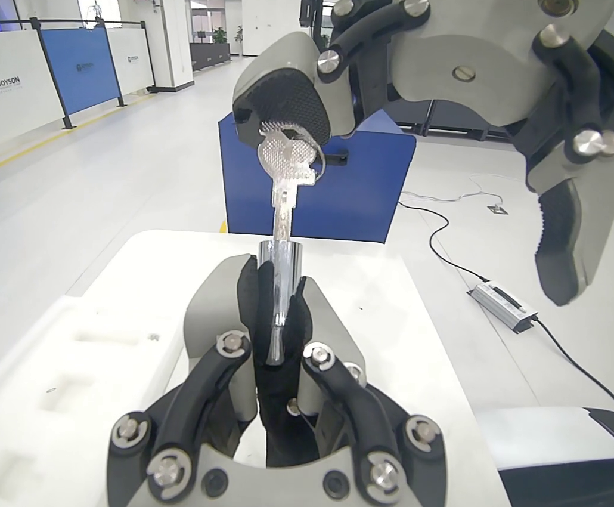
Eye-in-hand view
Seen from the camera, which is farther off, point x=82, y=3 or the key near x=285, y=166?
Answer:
Ranking point x=82, y=3 and the key near x=285, y=166 by depth, the farther comes out as point x=82, y=3.
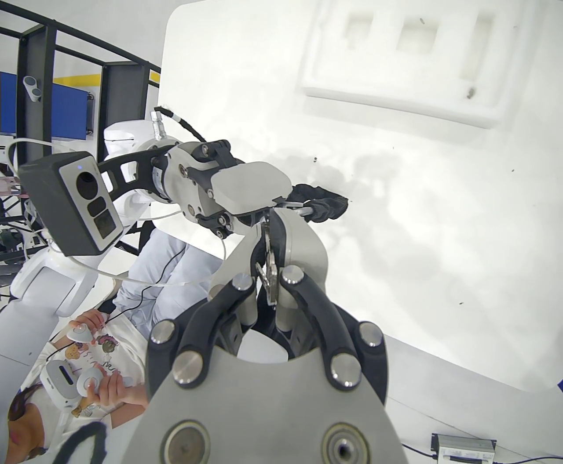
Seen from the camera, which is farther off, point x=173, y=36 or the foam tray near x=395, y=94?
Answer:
Ranking point x=173, y=36 and the foam tray near x=395, y=94 by depth, the farther comes out as point x=173, y=36.
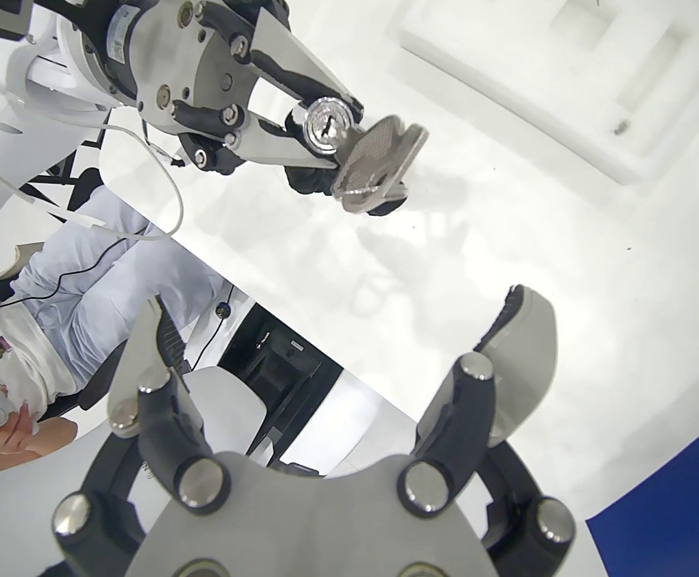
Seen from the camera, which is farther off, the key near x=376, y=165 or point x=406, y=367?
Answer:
Ranking the key near x=376, y=165 and point x=406, y=367 by depth, the farther comes out as point x=406, y=367.
